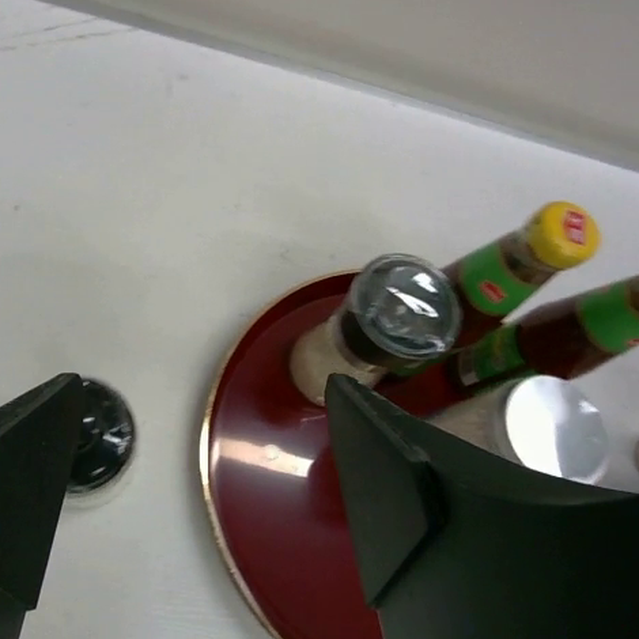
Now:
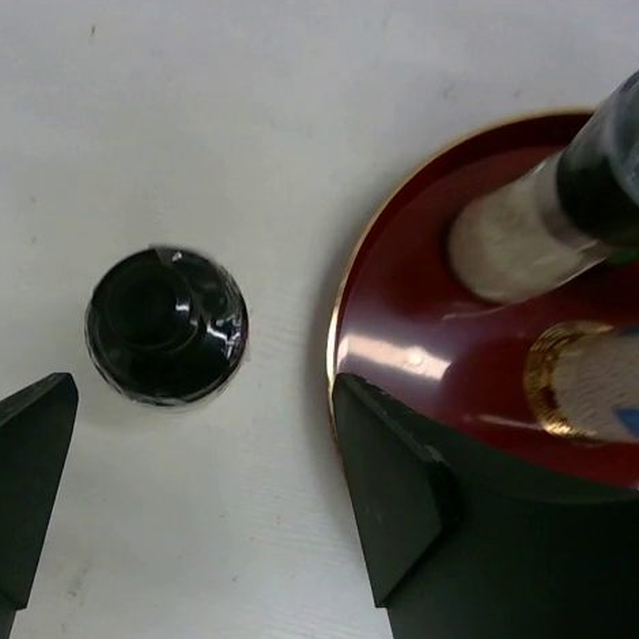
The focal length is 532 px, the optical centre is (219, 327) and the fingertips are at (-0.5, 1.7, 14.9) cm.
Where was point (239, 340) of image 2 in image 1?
[129, 442]
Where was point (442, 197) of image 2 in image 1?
[284, 330]
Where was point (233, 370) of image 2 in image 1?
[124, 464]
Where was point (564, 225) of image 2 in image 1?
[349, 354]
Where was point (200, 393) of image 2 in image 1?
[99, 482]
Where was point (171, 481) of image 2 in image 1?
[78, 563]
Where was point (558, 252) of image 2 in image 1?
[356, 371]
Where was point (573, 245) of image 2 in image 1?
[360, 367]
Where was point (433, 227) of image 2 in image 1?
[278, 352]
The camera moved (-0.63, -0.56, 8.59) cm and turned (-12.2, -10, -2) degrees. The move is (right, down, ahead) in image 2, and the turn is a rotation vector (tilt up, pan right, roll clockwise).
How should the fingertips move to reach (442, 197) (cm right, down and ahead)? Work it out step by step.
In image 1: (284, 330)
Lens distortion: small
Corrected for the turn = (284, 330) rotated by (12.2, 10, 2) degrees = (386, 217)
Parallax in x = 386 - 442 = -56 px
Pixels from centre = 386 - 219 = 167 px
Depth = (focal length × move right - pixels from centre × move ahead) / parallax = (532 × (-0.63) - 167 × 8.59) / (-56) = (-335.16 - 1434.53) / (-56) = -1769.69 / (-56) = 31.6 cm
Right of the camera = (x - centre x) × depth / focal length = (442 - 219) × 31.6 / 532 = 13.2 cm
Down from the camera = (y - centre y) × depth / focal length = (197 - 327) × 31.6 / 532 = -7.7 cm
Offset = (right, down, depth) - fingertips = (13.2, -7.7, 31.6) - (-0.5, 1.7, 14.9) = (13.7, -9.4, 16.7) cm
Between the fingers? no
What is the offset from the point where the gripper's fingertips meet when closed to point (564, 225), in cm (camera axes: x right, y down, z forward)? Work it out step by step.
In image 1: (349, 354)
Lens distortion: small
Corrected for the turn = (349, 354) rotated by (12.2, 10, 2) degrees = (456, 244)
Parallax in x = 456 - 564 = -108 px
Pixels from centre = 456 - 219 = 237 px
Depth = (focal length × move right - pixels from centre × move ahead) / parallax = (532 × (-0.63) - 237 × 8.59) / (-108) = (-335.16 - 2035.83) / (-108) = -2370.99 / (-108) = 22.0 cm
Right of the camera ≈ 14.5 cm
Down from the camera ≈ -4.3 cm
Offset = (right, down, depth) - fingertips = (14.5, -4.3, 22.0) - (-0.5, 1.7, 14.9) = (15.0, -6.0, 7.1) cm
Between the fingers? no
